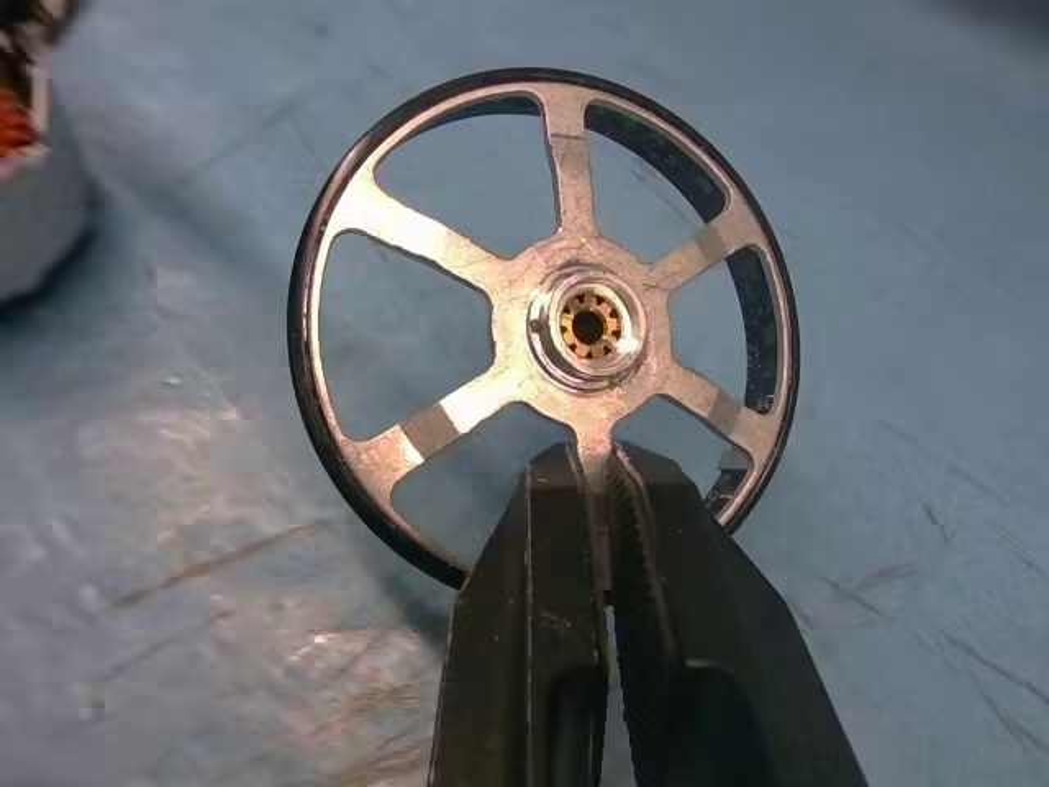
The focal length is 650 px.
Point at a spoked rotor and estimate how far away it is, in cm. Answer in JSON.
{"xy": [581, 310], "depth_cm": 10.1}
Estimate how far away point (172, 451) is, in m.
0.140
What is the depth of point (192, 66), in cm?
21.8
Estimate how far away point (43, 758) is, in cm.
10.6
